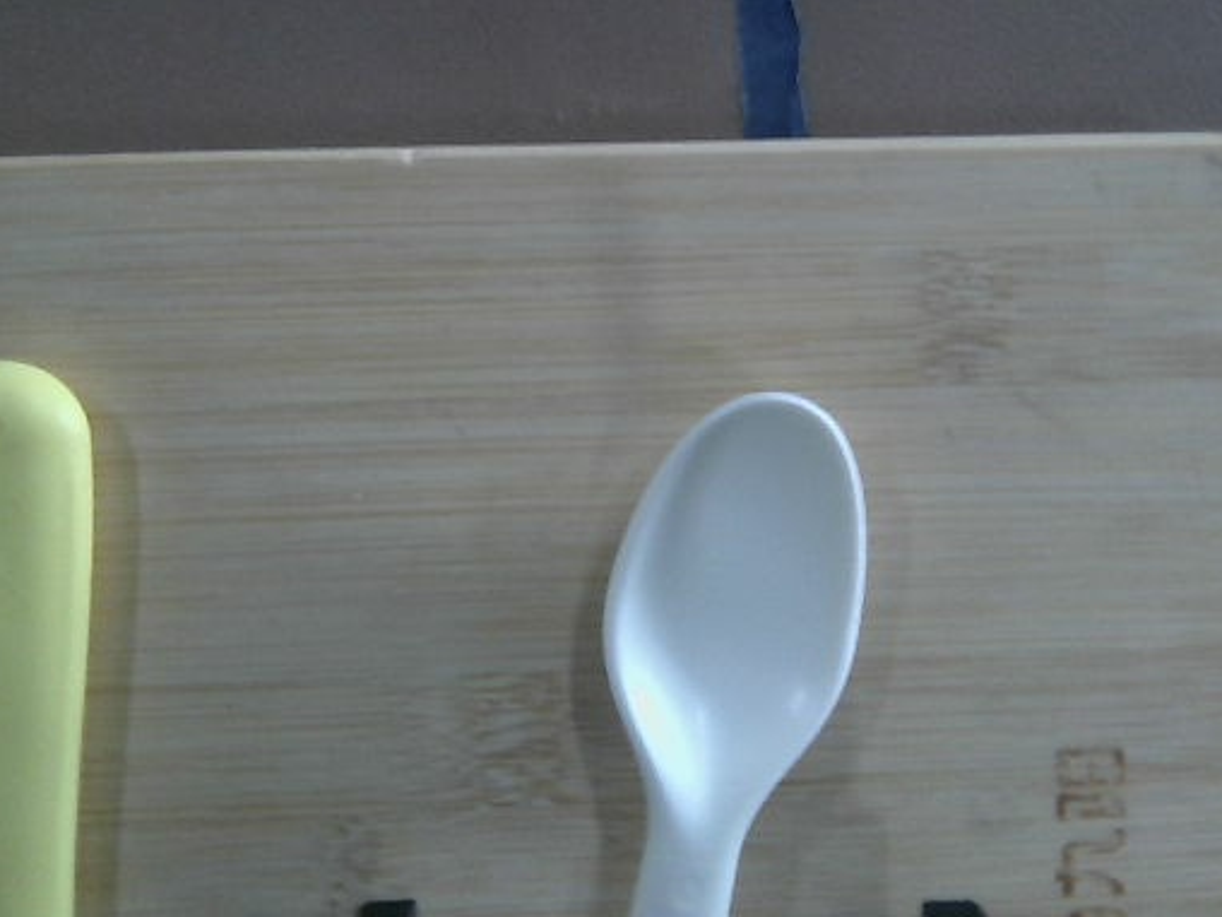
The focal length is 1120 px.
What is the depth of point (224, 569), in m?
0.153
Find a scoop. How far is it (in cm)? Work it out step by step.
Location: (742, 561)
Endpoints: (607, 654), (852, 654)
Apparent size = 852 − 607 = 245 px
Actual size ≈ 3.3 cm
Depth = focal length × actual size ÷ apparent size = 1120 × 3.3 ÷ 245 = 15.1 cm
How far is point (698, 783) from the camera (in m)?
0.149
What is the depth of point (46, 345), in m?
0.153
